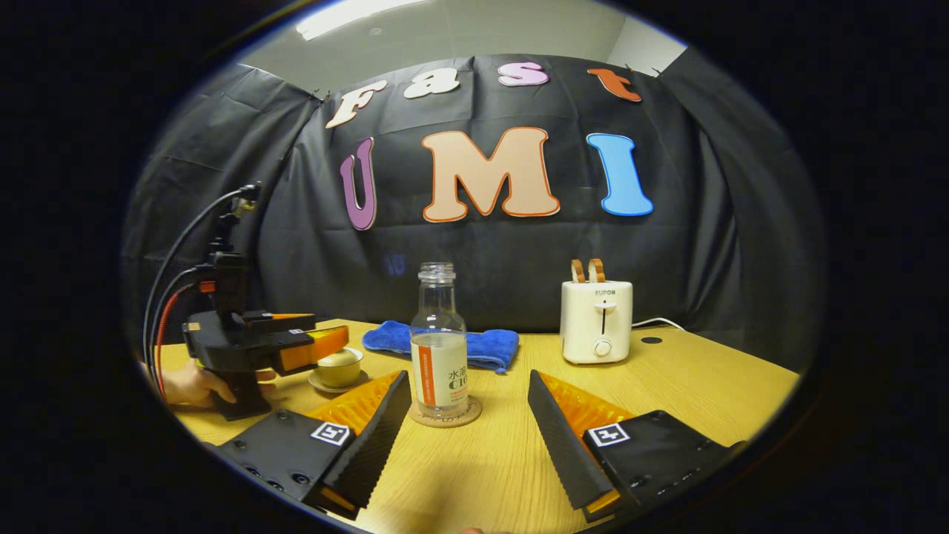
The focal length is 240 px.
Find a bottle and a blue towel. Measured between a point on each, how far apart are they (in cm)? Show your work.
Bottle: at (436, 328), depth ≈ 23.5 cm
Blue towel: at (492, 345), depth ≈ 45.8 cm
Gap in the image plane ≈ 12.6 cm
Depth gap = 45.8 − 23.5 = 22.3 cm
Total distance = √(gap in the image plane² + depth gap²) = √(12.6² + 22.3²) = 25.6 cm
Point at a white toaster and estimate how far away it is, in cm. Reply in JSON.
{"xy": [594, 301], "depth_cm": 36.7}
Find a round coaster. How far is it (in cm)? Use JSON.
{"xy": [442, 423], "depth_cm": 22.9}
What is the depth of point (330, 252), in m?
0.75
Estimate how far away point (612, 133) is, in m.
0.52
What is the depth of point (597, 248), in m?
0.56
